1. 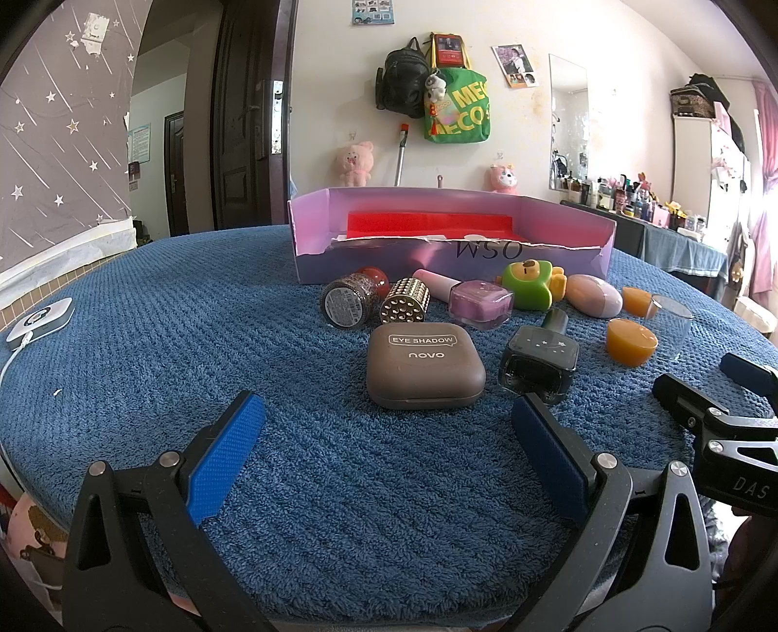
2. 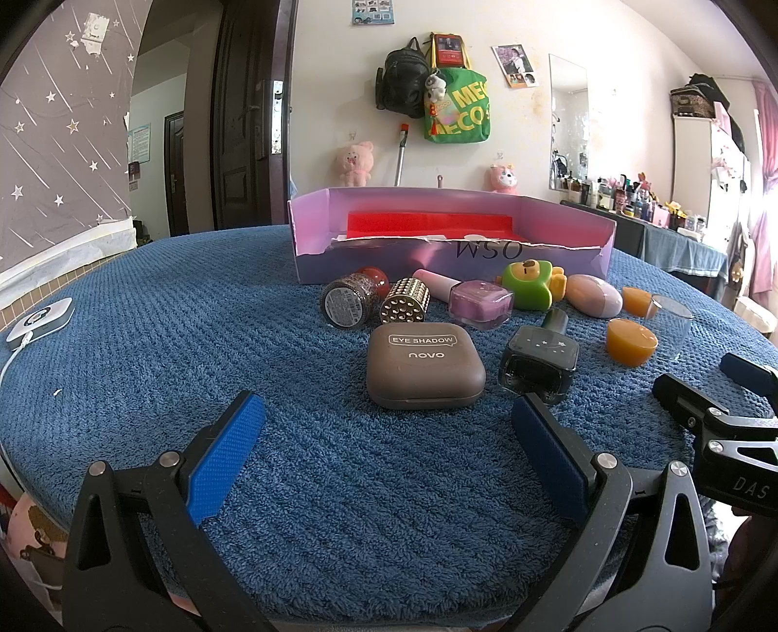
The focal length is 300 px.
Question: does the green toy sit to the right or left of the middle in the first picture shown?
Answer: right

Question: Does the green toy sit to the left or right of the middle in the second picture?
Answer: right

